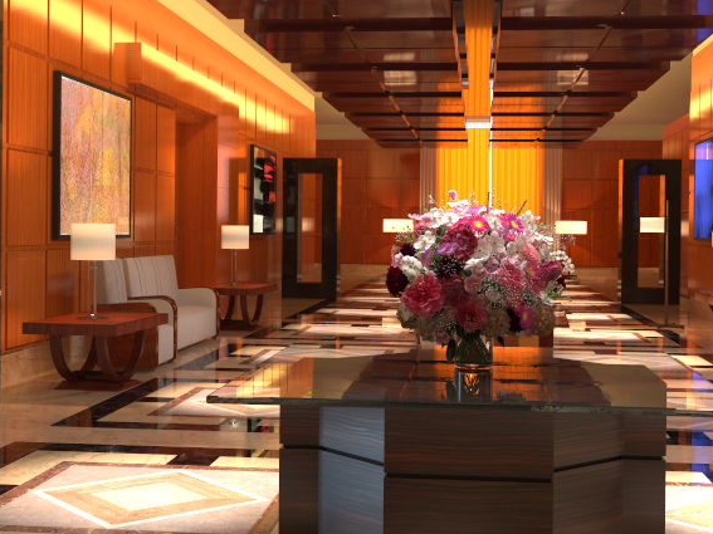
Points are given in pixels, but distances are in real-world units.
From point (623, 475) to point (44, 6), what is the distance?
7166 mm

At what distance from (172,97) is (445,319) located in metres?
9.42

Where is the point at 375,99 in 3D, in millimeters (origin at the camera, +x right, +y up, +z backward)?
(296, 2635, -17472)

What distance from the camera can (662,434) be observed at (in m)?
3.76

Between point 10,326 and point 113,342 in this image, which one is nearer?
point 10,326

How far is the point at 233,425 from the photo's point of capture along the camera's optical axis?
7075 millimetres

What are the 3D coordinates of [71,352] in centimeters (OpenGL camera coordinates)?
(-261, -78, -1021)

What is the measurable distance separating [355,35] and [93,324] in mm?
4919

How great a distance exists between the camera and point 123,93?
450 inches

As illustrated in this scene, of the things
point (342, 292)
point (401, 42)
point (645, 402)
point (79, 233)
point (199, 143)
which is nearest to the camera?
point (645, 402)

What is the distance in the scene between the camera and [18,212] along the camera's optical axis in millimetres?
8863

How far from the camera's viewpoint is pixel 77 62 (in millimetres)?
10082

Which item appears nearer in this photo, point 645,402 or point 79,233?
point 645,402

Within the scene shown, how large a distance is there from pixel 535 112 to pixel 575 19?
8.70 metres

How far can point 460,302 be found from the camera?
152 inches

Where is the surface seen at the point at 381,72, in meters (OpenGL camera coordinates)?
(0.33, 2.53, -14.36)

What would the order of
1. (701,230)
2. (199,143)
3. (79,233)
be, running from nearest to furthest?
(79,233) < (199,143) < (701,230)

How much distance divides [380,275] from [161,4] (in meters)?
17.4

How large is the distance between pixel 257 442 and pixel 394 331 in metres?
7.24

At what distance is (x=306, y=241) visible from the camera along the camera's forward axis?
23.6m

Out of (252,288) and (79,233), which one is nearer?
(79,233)

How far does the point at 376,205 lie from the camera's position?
3118 cm

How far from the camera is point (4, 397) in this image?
319 inches
